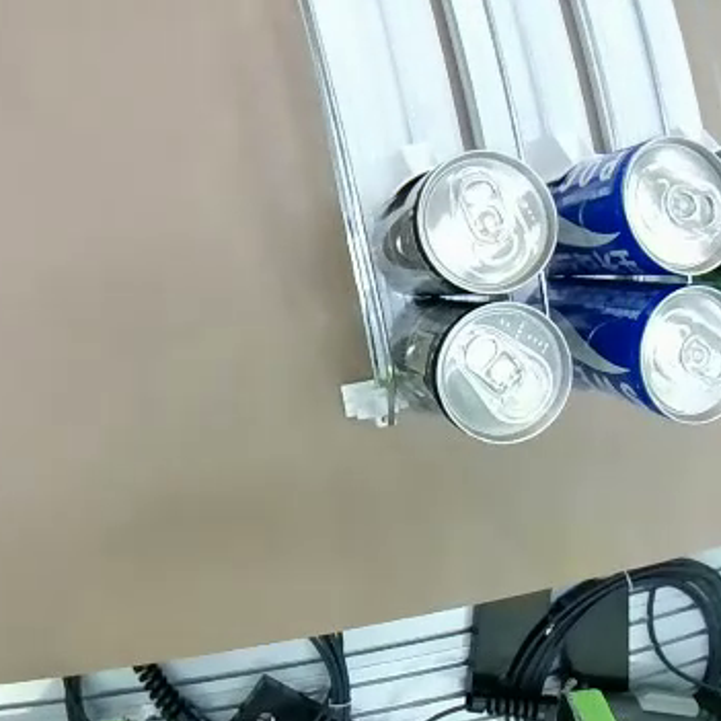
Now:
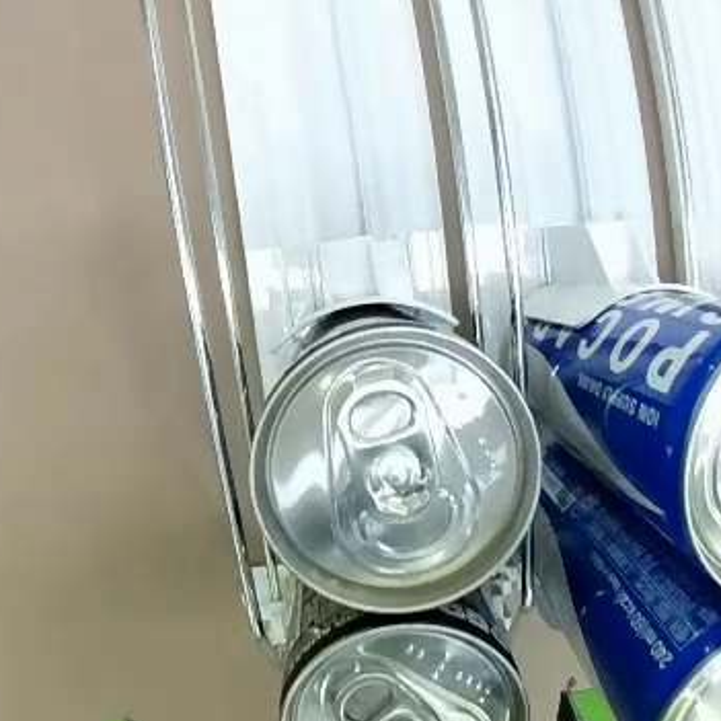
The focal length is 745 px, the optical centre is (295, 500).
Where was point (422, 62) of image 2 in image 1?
[439, 45]
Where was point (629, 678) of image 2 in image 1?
[619, 342]
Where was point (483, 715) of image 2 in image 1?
[544, 364]
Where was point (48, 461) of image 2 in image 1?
[198, 316]
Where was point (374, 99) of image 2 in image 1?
[412, 68]
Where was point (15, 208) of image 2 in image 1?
[172, 141]
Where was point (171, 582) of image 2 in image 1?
[290, 400]
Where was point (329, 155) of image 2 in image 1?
[387, 103]
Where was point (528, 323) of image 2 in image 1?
hidden
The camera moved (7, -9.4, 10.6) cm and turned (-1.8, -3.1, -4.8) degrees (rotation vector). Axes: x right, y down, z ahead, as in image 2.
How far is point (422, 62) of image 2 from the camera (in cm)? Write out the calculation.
Match in image 1: (439, 45)
Lens distortion: too large to triangulate
Depth by eye ~ 20.8 cm
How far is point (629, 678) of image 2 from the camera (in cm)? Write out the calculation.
Match in image 1: (619, 342)
Lens distortion: too large to triangulate
Depth by eye ~ 14.3 cm
